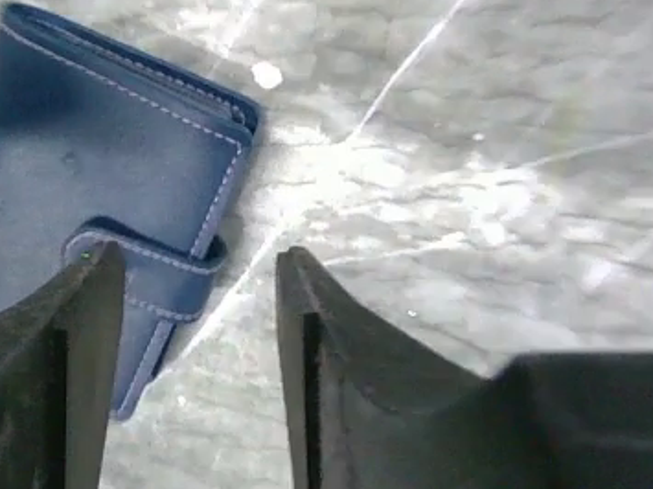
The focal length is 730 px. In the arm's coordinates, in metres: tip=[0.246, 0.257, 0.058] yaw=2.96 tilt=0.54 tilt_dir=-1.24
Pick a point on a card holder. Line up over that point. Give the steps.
Card holder: at (100, 144)
Where the gripper would land: (271, 157)
Offset right in the picture ~ -0.043 m
Offset up in the picture ~ 0.005 m
Picture right, in the arm's axes = (cos(yaw), sin(yaw)) = (cos(2.96), sin(2.96)) = (-0.984, 0.181)
Picture up, in the arm's axes = (-sin(yaw), cos(yaw)) = (-0.181, -0.984)
Move = offset right * picture right + offset up * picture up = -0.043 * (-0.984, 0.181) + 0.005 * (-0.181, -0.984) = (0.041, -0.013) m
Goal = tip + move = (0.246, 0.257) + (0.041, -0.013) = (0.287, 0.244) m
Length of the move = sqrt(0.041**2 + (-0.013)**2) = 0.043 m
Lined up to begin with (within 0.02 m)? 0.043 >= 0.02, so no
